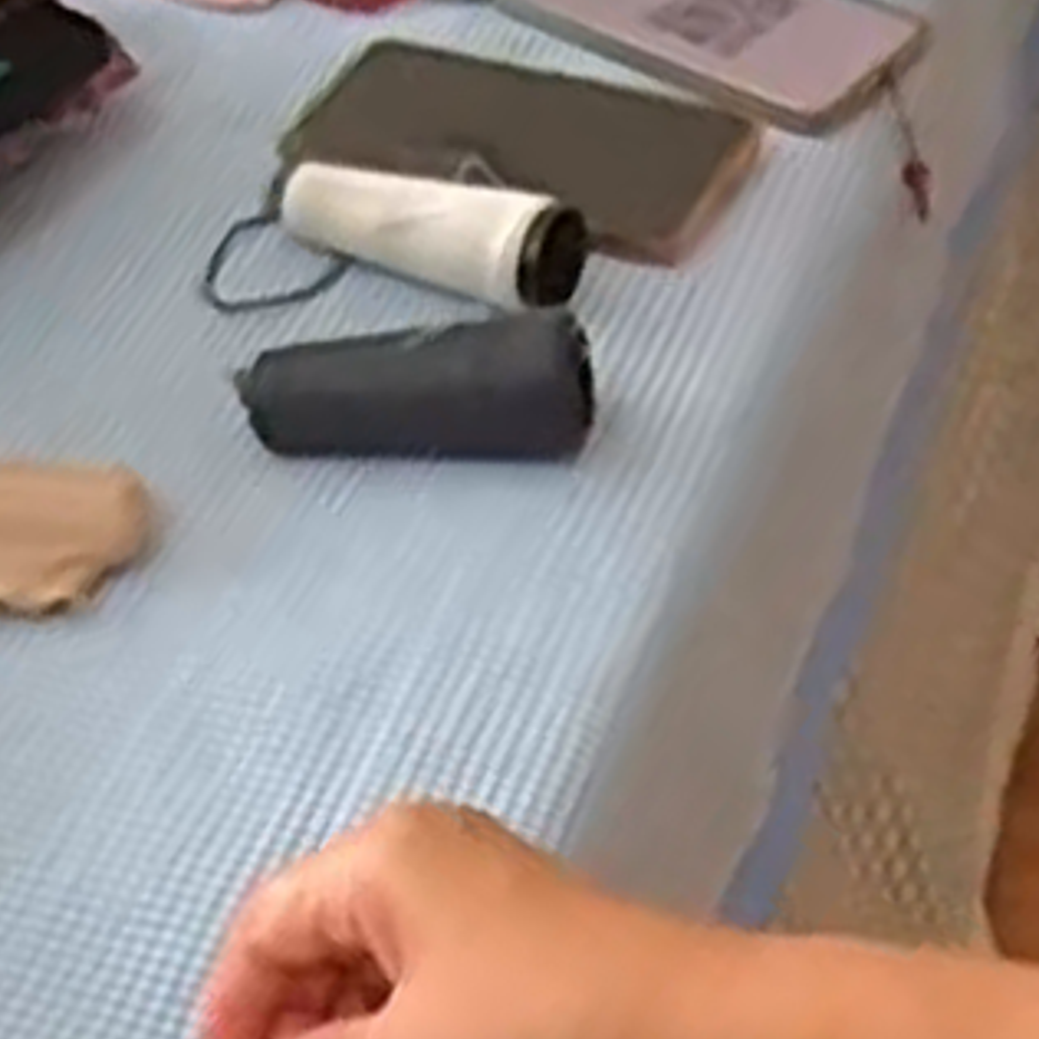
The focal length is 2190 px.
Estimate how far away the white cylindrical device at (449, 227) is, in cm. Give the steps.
Endpoints: (276, 203), (585, 265)
True span ≈ 10.8 cm
Span in the image = sqrt((585 - 276)^2 + (265 - 203)^2) = 315 px
Distance = focal length * true span / span in the image = 2190 * 10.8 / 315 = 75.1 cm
